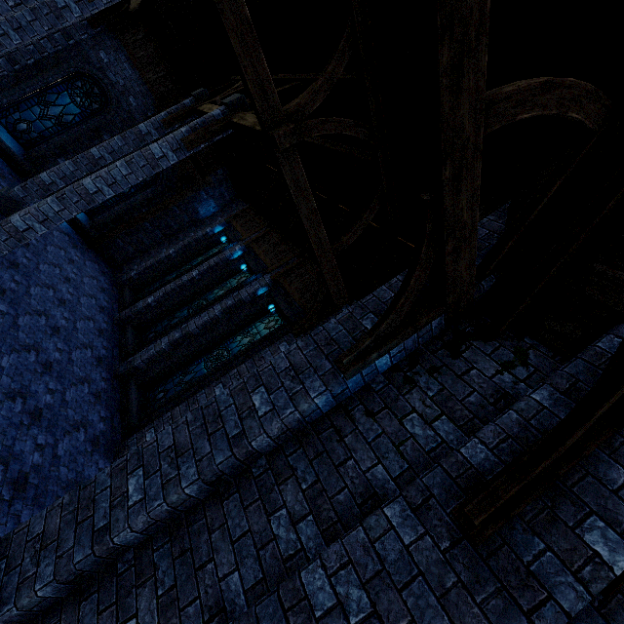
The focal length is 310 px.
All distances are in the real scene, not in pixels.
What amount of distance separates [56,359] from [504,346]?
9575 millimetres

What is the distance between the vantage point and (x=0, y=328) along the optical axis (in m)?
6.79

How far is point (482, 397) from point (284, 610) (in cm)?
231

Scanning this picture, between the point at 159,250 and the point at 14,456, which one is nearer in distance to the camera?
the point at 14,456

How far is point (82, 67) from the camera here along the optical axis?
1094 cm

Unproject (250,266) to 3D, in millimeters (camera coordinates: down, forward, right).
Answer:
(-1671, 11500, -2282)

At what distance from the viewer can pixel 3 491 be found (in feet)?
16.2

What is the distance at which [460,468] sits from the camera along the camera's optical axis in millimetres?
2355

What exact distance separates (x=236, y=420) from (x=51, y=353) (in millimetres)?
7238

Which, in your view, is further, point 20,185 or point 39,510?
point 20,185

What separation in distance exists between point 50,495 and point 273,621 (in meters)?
5.73

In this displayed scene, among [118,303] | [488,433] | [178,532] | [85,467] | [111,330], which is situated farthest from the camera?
[118,303]

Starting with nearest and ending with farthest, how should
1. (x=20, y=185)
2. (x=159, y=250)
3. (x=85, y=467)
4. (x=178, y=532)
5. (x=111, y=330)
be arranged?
1. (x=178, y=532)
2. (x=85, y=467)
3. (x=20, y=185)
4. (x=111, y=330)
5. (x=159, y=250)

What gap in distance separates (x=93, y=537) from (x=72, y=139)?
1450 cm

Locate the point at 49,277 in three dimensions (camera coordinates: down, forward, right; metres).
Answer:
(-1.07, 9.66, -8.14)

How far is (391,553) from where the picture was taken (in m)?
2.16

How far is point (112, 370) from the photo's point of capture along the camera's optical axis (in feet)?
32.2

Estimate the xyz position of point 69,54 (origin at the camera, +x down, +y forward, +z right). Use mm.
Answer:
(-8937, 10812, -8397)

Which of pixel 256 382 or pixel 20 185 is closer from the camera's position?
pixel 256 382

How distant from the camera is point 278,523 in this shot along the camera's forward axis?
109 inches

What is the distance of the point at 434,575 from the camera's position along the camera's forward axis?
2.01 m

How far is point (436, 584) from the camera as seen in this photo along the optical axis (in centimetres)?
199

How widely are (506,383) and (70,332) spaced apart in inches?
420
